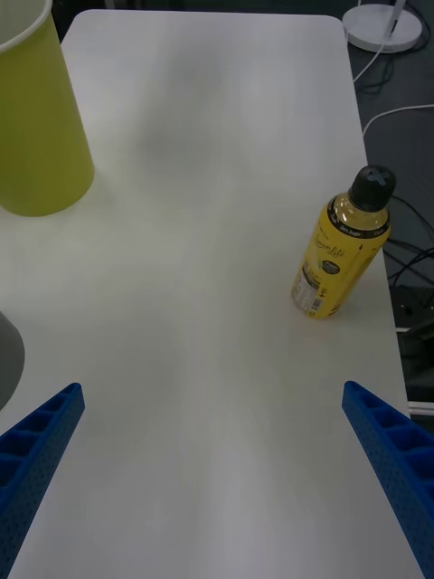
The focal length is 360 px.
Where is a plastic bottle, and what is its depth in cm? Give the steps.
Position in the image: (341, 261)
Endpoints: (317, 220), (372, 260)
Size in pixels = √((372 - 317)² + (260 - 220)²) = 68 px
Real size ≈ 6.3 cm
Depth = focal length × real size / size in pixels = 360 × 6.3 / 68 = 33.4 cm
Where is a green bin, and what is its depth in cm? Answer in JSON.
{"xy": [37, 127], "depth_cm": 41.5}
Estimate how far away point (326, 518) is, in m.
0.342
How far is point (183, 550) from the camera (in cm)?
33.3
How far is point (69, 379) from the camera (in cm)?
41.1
